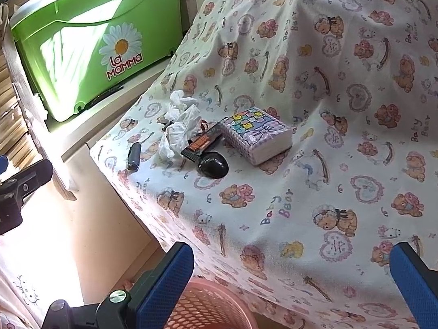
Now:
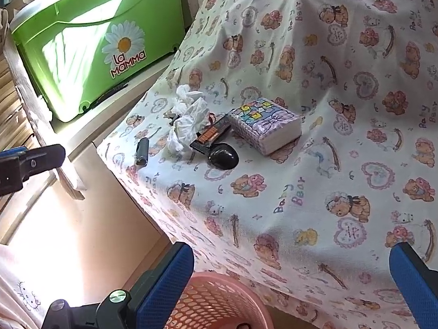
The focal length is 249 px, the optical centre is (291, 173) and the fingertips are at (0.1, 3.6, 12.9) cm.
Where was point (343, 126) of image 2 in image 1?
[334, 138]
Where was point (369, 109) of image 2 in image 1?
[360, 121]
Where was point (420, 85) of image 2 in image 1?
[414, 99]
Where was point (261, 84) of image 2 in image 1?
[254, 93]
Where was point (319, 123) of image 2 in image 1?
[310, 135]
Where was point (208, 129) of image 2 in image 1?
[199, 137]
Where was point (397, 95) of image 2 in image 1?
[390, 108]
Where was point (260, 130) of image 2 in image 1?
[251, 140]
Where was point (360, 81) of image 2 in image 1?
[353, 93]
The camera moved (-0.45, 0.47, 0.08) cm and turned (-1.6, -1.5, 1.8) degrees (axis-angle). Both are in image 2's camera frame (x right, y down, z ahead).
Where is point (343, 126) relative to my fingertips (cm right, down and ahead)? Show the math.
In image 1: (334, 138)
Lens distortion: small
Corrected for the turn = (334, 138) rotated by (1.6, 1.5, -1.8) degrees = (340, 129)
Shift in x = 340 - 343 = -3 px, too small to triangulate
Depth ≈ 27.5 cm
Right of the camera ≈ 5.9 cm
Down from the camera ≈ -5.4 cm
Offset = (right, down, depth) - fingertips = (5.9, -5.4, 27.5) - (0.1, 3.6, 12.9) = (5.8, -9.0, 14.6) cm
If I closed now, would that point be between the fingertips? no
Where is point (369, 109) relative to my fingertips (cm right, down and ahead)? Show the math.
In image 1: (360, 121)
Lens distortion: small
Corrected for the turn = (360, 121) rotated by (1.6, 1.5, -1.8) degrees = (366, 111)
Shift in x = 366 - 369 = -3 px, too small to triangulate
Depth ≈ 29.1 cm
Right of the camera ≈ 9.6 cm
Down from the camera ≈ -8.0 cm
Offset = (right, down, depth) - fingertips = (9.6, -8.0, 29.1) - (0.1, 3.6, 12.9) = (9.5, -11.6, 16.2) cm
If I closed now, would that point be between the fingertips? no
